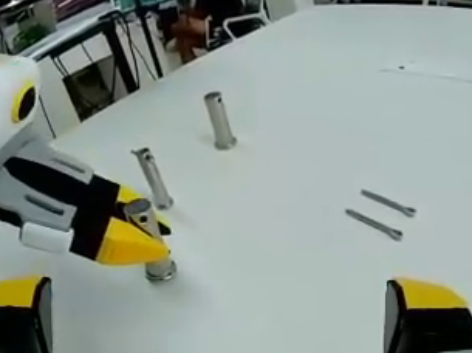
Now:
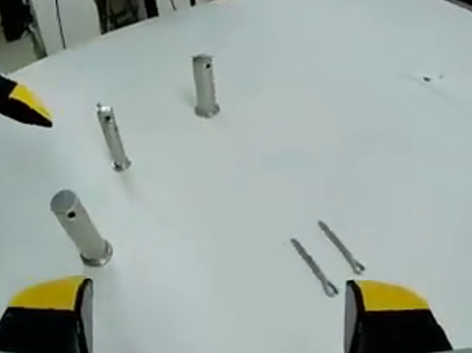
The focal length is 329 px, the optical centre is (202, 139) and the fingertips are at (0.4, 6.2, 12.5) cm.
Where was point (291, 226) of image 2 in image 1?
[339, 200]
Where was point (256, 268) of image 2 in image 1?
[324, 240]
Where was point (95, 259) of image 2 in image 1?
[160, 274]
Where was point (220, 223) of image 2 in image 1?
[276, 218]
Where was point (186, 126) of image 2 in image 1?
[211, 159]
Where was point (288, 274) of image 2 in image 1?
[354, 235]
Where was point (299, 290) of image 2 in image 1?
[368, 243]
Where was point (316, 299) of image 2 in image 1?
[382, 244]
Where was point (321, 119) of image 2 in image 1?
[327, 122]
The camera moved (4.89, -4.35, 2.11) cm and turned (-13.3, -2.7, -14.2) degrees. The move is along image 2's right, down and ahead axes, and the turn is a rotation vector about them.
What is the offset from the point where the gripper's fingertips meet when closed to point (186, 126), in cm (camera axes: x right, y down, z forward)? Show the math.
Match in image 1: (211, 159)
Lens distortion: small
With the camera's turn undone = (211, 159) rotated by (13.3, 2.7, 14.2) degrees = (231, 86)
Parallax in x = 231 − 186 = 45 px
Pixels from centre = 231 − 202 = 29 px
Depth = (focal length × move right − pixels from centre × move ahead) / parallax = (329 × 4.89 − 29 × 2.11) / 45 = (1608.81 − 61.19) / 45 = 1547.62 / 45 = 34.4 cm
Right of the camera = (x − centre x) × depth / focal length = (186 − 202) × 34.4 / 329 = -1.7 cm
Down from the camera = (y − centre y) × depth / focal length = (126 − 139) × 34.4 / 329 = -1.4 cm
Offset = (right, down, depth) − fingertips = (-1.7, -1.4, 34.4) − (0.4, 6.2, 12.5) = (-2.1, -7.6, 21.9) cm
Is that point where the fingertips would close? no
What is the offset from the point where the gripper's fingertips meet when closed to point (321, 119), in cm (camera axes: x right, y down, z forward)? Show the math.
Match in image 1: (327, 122)
Lens distortion: small
With the camera's turn undone = (327, 122) rotated by (13.3, 2.7, 14.2) degrees = (359, 78)
Parallax in y = 78 − 119 = -41 px
Pixels from centre = 78 − 139 = -61 px
Depth = (focal length × move down − pixels from centre × move ahead) / parallax = (329 × (-4.35) − (-61) × 2.11) / (-41) = (-1431.15 − (-128.71)) / (-41) = -1302.44 / (-41) = 31.8 cm
Right of the camera ≈ 12.0 cm
Down from the camera ≈ -1.9 cm
Offset = (right, down, depth) − fingertips = (12.0, -1.9, 31.8) − (0.4, 6.2, 12.5) = (11.6, -8.1, 19.3) cm
Is that point where the fingertips would close? no
